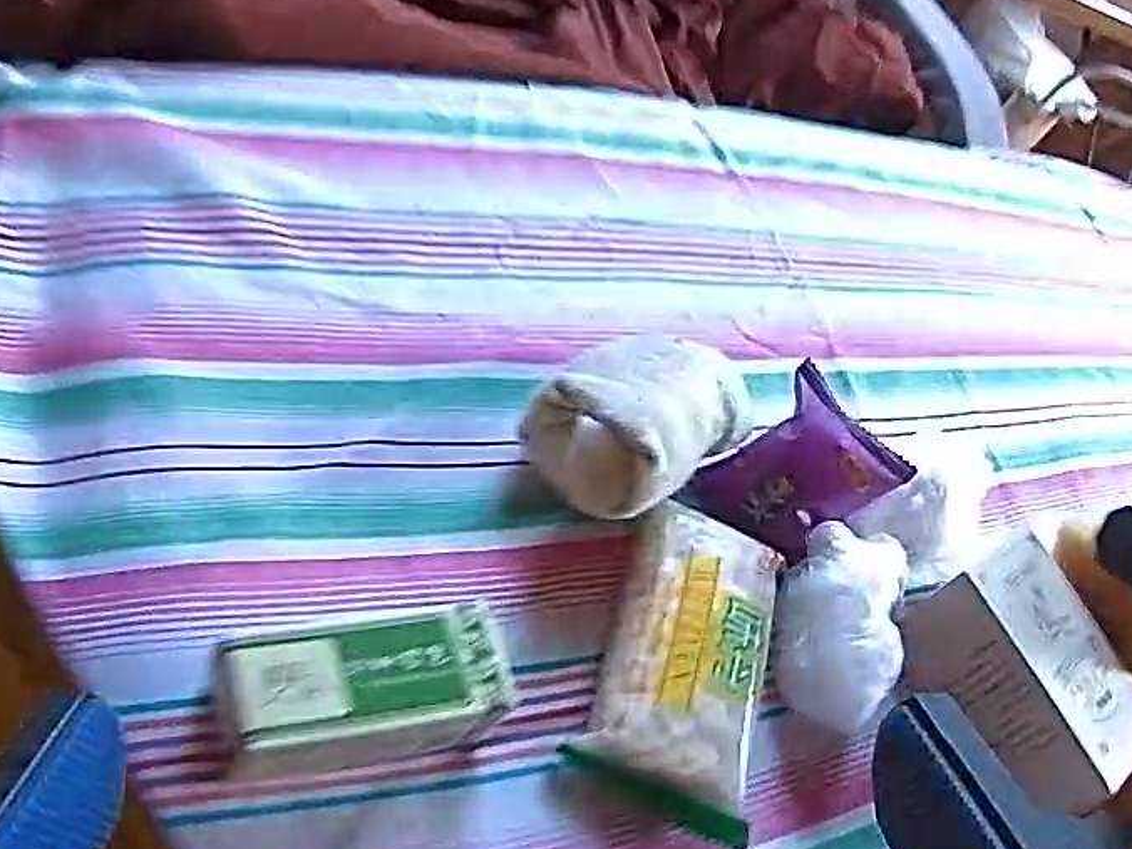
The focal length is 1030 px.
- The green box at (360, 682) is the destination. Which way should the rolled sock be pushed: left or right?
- Left
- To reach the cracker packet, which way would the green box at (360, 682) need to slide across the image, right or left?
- Right
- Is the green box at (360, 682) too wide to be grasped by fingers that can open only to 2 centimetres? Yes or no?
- Yes
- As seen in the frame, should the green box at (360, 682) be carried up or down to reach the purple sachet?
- Up
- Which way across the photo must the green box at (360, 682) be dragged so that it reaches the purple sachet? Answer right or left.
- Right
